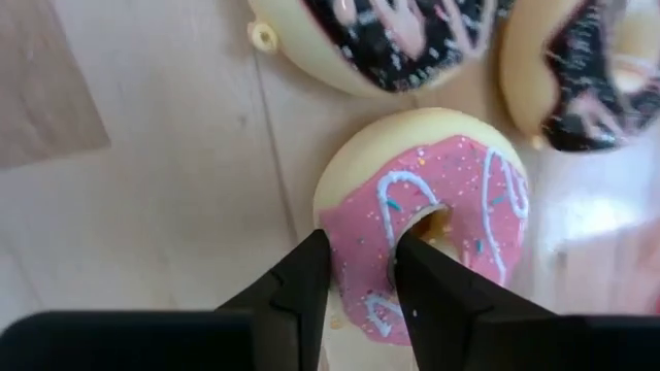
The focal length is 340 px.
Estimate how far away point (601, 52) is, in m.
0.11
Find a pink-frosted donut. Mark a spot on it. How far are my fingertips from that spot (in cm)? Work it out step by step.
Where the fingertips would meet: pixel (363, 244), depth ≈ 10.9 cm
Pink-frosted donut: pixel (429, 160), depth ≈ 9.4 cm
Forward = object depth − fingertip depth = 9.4 − 10.9 = -1.5 cm
Right of the fingertips ≈ 1.7 cm
Down from the fingertips ≈ -2.6 cm
Distance = √(forward² + right² + down²) = √((-1.5)² + 1.7² + (-2.6)²) = 3.4 cm
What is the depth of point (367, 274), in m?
0.10
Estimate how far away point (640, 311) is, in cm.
25.6
